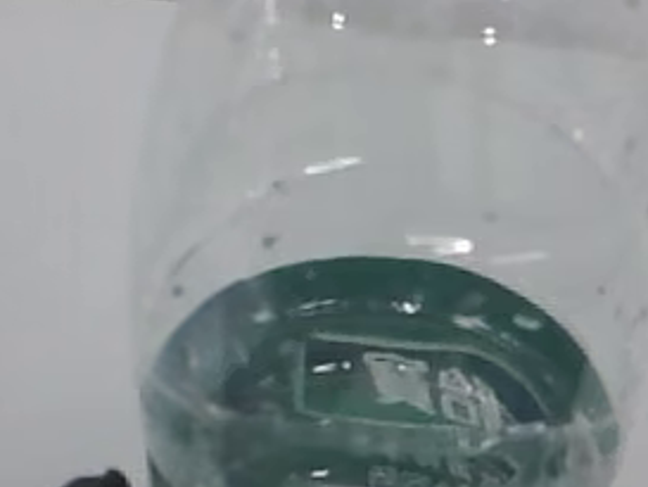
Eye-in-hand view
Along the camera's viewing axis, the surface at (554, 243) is 30.8 cm out.
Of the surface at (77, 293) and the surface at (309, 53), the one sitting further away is the surface at (309, 53).
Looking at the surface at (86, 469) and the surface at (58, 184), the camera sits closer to the surface at (86, 469).
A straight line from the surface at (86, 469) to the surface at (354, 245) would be 9.5 cm long.
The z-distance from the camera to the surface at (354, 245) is 30.3 cm.
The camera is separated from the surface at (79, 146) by 34.0 cm.
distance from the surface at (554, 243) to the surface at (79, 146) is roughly 13.7 cm
